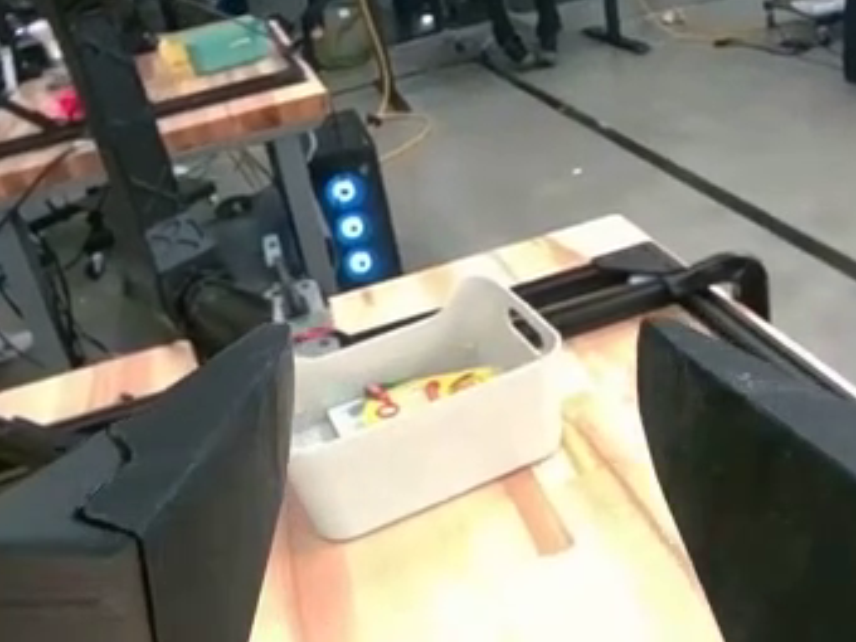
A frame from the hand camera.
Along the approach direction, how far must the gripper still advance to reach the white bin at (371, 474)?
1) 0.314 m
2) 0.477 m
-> 1
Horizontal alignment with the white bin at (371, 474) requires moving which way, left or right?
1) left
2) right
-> 1
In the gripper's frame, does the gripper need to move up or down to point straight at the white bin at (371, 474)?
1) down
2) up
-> 1
